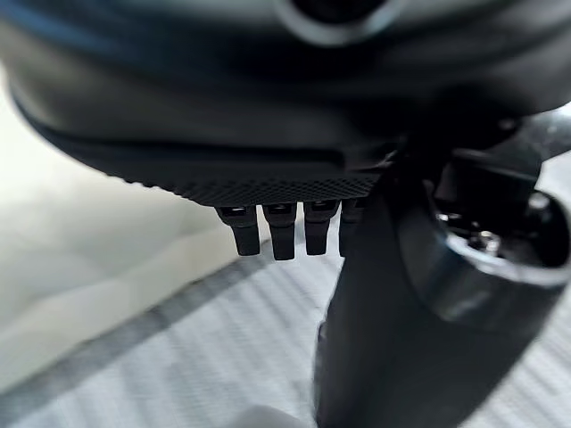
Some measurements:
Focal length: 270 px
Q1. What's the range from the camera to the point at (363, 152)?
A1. approx. 6.4 cm

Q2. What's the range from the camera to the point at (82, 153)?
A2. approx. 6.3 cm

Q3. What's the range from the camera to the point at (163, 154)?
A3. approx. 6.3 cm

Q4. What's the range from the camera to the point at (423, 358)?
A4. approx. 6.1 cm

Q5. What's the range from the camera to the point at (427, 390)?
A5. approx. 6.4 cm

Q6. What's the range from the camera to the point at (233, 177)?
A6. approx. 7.5 cm

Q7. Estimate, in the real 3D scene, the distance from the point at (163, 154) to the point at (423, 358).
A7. approx. 7.5 cm

